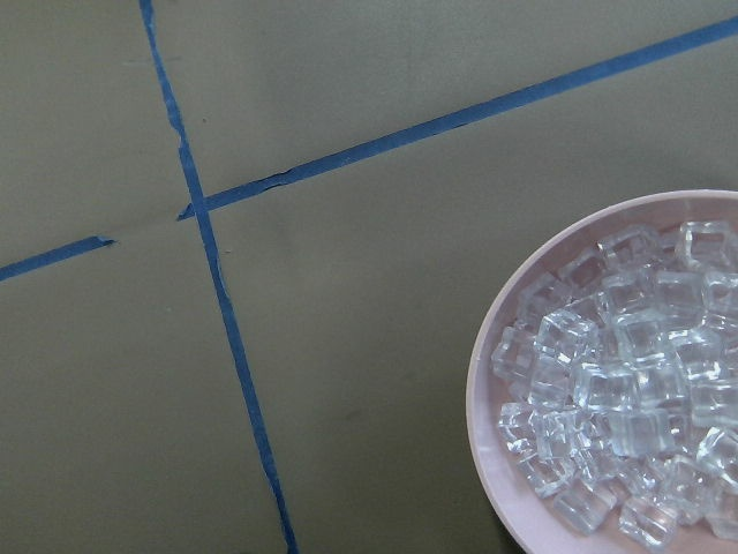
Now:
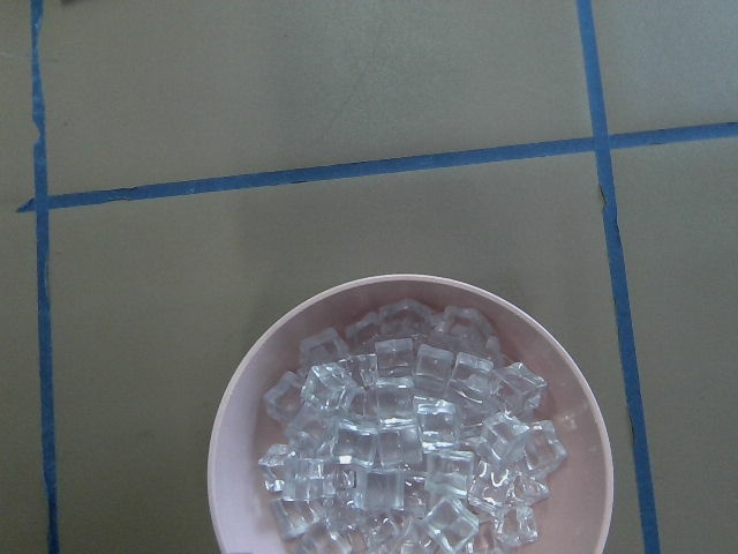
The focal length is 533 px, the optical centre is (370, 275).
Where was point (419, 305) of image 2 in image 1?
[646, 228]
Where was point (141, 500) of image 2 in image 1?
[364, 480]
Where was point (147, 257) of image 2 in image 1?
[316, 239]
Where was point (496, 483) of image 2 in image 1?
out of view
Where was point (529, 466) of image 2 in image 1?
out of view
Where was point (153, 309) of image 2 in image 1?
[335, 290]
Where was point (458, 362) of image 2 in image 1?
[711, 284]
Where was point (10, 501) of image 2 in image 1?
[238, 500]
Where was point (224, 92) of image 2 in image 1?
[358, 48]
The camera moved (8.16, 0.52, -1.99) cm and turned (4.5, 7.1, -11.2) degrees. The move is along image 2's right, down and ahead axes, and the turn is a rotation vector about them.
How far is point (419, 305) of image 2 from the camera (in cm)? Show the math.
Same point in image 1: (646, 228)
Lens distortion: small
Corrected for the turn = (646, 228) rotated by (-4.5, -7.1, 11.2) degrees = (567, 316)
Shift in x = 567 - 419 = 148 px
Pixels from centre = 567 - 370 = 197 px
Depth = (focal length · move right - pixels from centre · move ahead) / shift = (533 · 8.16 - 197 · (-1.99)) / 148 = (4349.28 - (-392.03)) / 148 = 4741.31 / 148 = 32.0 cm
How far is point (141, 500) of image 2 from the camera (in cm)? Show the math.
Same point in image 1: (364, 480)
Lens distortion: small
Corrected for the turn = (364, 480) rotated by (-4.5, -7.1, 11.2) degrees = (250, 521)
Shift in x = 250 - 141 = 109 px
Pixels from centre = 250 - 370 = -120 px
Depth = (focal length · move right - pixels from centre · move ahead) / shift = (533 · 8.16 - (-120) · (-1.99)) / 109 = (4349.28 - 238.8) / 109 = 4110.48 / 109 = 37.7 cm
